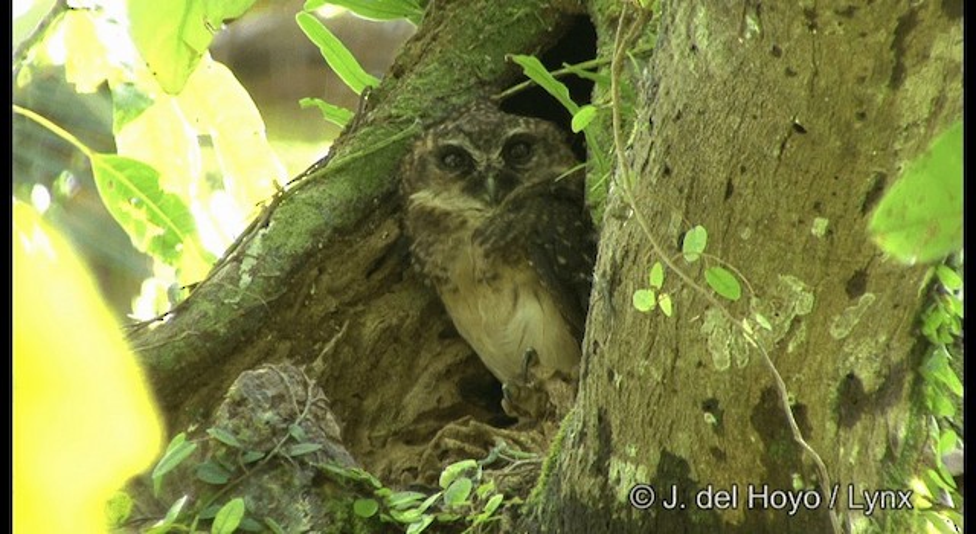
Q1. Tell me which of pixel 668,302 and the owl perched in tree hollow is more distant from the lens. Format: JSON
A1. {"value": "owl perched in tree hollow"}

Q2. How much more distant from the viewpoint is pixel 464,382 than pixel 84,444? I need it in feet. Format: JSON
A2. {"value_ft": 2.3}

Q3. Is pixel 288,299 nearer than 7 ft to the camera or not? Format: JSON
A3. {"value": true}

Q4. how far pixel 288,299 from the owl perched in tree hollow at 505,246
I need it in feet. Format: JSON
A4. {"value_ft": 0.6}

